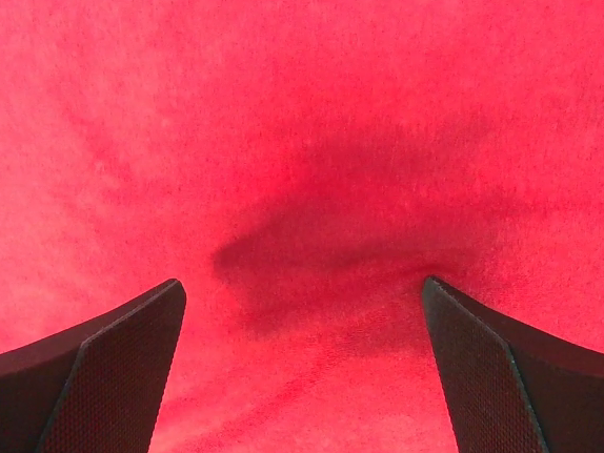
Q1. From this vantage point, how far off is the spot at (258, 329), in centimeters?
A1. 17.0cm.

Q2. From this vantage point, how far off is the spot at (565, 181), in centimeters?
A2. 12.5cm.

Q3. From this vantage point, how far off is the spot at (487, 337), in centimeters?
A3. 9.3cm.

Q4. From this vantage point, how far off is the spot at (562, 233), in centimeters?
A4. 13.1cm.

Q5. From this vantage point, how far off is the spot at (454, 337), in centimeters?
A5. 11.7cm.

